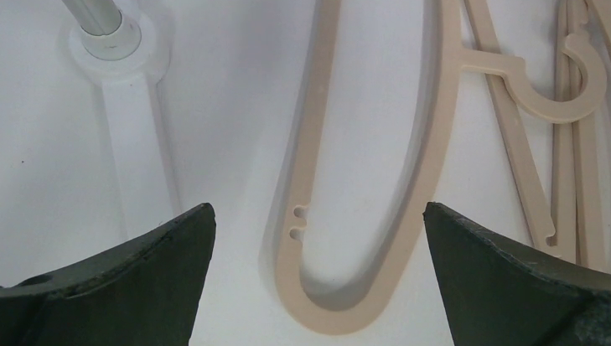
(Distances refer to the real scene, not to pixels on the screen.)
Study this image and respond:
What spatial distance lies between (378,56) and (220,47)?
0.126 m

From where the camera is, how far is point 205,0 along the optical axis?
29.4 cm

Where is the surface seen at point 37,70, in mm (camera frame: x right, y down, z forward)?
(-196, -75, 271)

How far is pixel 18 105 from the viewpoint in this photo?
0.265 metres

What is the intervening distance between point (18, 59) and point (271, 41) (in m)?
0.186

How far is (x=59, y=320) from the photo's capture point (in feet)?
0.214

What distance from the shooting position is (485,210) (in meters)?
0.263

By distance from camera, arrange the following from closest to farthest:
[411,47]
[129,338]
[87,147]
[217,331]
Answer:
[129,338], [217,331], [87,147], [411,47]

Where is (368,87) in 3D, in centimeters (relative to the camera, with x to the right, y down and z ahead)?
(5.0, -6.8, 28.2)

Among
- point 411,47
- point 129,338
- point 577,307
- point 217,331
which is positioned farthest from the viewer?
point 411,47

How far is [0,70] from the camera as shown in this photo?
0.888 ft

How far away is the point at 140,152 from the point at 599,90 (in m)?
0.348

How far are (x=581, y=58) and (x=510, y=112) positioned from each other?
0.076 meters

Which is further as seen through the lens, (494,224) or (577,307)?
(494,224)

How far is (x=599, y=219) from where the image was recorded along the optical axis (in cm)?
26.0

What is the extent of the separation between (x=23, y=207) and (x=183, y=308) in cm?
19.7

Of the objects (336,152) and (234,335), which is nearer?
(234,335)

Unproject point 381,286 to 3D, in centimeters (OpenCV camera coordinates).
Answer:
(5.2, 7.7, 24.2)

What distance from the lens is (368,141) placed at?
0.271 m

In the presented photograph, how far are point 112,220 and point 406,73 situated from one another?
24.3cm

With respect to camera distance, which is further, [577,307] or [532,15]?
[532,15]

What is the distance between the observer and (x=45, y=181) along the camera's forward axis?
0.252 m

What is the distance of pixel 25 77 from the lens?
270 millimetres
